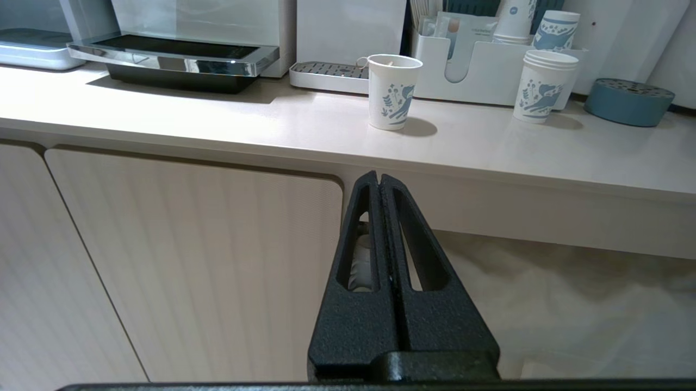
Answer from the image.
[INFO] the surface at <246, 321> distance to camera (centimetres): 63
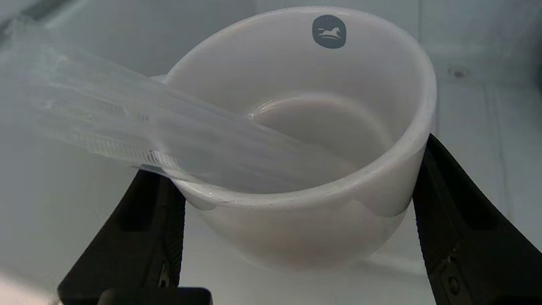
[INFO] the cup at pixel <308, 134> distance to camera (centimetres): 13
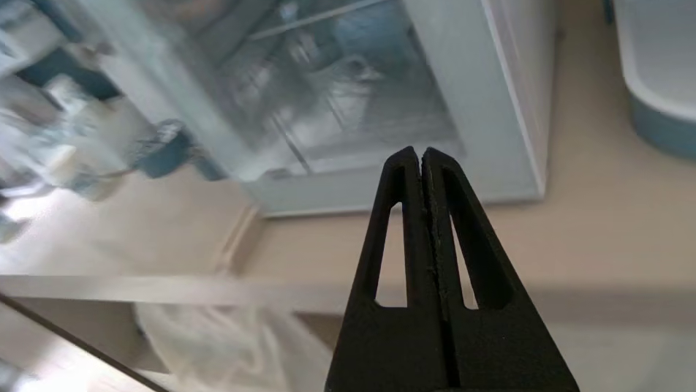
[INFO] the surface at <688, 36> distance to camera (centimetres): 52
